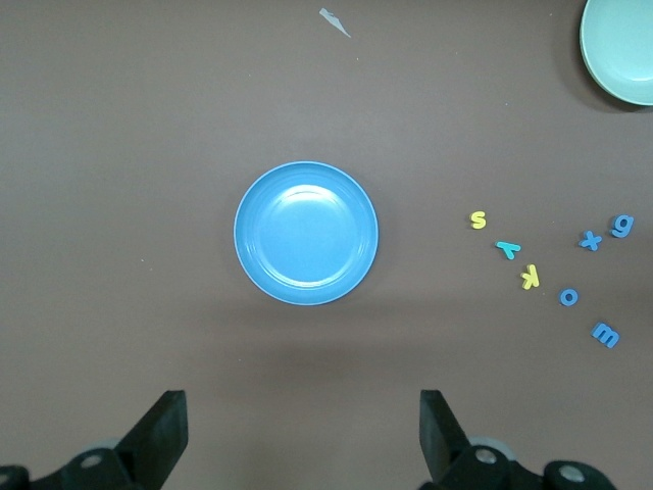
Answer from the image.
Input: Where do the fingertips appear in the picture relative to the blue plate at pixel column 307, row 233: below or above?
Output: Below.
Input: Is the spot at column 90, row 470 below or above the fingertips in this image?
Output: Below.
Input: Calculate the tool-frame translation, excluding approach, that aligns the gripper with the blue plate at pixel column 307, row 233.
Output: Left 22 mm, up 50 mm.
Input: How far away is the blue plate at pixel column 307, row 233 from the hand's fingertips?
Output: About 405 mm.
